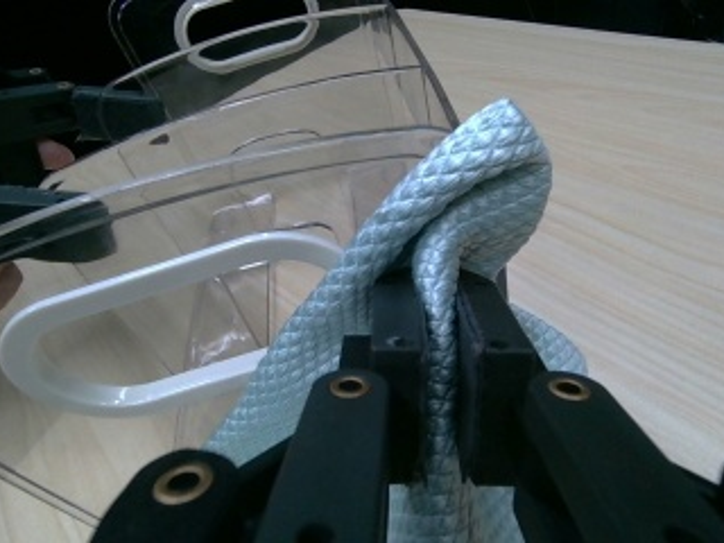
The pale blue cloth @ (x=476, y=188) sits 9.0 centimetres from the camera.
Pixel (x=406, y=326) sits 7.7 centimetres from the camera.
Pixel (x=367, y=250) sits 9.1 centimetres from the camera.
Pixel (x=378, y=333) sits 7.6 centimetres from the camera.
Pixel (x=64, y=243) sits 16.5 centimetres from the camera.
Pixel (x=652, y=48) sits 39.2 centimetres from the camera.
